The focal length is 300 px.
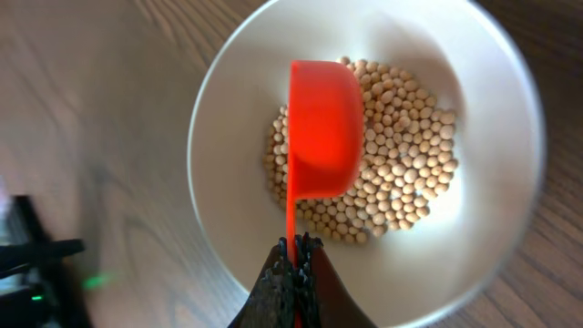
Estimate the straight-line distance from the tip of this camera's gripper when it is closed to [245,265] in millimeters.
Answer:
79

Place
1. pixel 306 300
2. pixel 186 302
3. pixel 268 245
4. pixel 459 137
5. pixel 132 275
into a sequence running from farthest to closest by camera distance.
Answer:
pixel 132 275, pixel 186 302, pixel 268 245, pixel 459 137, pixel 306 300

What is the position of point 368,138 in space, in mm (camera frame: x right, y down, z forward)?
(50, -15, 185)

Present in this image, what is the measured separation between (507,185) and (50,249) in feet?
0.823

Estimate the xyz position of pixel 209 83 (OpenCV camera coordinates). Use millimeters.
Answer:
(-47, -47, 173)

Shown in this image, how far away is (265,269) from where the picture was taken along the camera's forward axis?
8.2cm

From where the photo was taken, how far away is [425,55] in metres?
0.150

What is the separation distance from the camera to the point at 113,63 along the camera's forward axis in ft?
1.325

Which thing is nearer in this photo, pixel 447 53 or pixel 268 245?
pixel 447 53

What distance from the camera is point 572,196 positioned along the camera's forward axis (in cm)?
17.1

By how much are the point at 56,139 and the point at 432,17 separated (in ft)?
1.841

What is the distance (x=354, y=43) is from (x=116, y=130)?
35.0 centimetres

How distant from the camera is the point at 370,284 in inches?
6.11

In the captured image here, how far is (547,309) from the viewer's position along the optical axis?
0.174 m

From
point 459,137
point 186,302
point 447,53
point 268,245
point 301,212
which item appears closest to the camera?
point 447,53

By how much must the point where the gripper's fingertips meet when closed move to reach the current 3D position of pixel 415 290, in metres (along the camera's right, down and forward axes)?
(0.058, 0.023, 0.038)

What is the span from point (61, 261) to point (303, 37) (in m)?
0.503

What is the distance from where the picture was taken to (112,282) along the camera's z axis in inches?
15.09

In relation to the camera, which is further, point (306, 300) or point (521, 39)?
point (521, 39)

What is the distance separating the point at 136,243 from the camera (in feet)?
1.190

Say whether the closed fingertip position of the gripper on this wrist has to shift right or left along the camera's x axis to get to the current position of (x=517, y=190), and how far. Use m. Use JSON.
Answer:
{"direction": "right", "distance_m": 0.083}

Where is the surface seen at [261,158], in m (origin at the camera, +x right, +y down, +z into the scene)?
(-0.019, -0.003, 0.211)

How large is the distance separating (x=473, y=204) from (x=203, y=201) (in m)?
0.144

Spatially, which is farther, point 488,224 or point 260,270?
point 260,270

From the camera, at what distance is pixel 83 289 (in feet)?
1.368

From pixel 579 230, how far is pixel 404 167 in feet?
0.348

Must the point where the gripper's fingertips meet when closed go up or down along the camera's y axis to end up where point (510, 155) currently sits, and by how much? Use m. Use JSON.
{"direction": "up", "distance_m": 0.038}
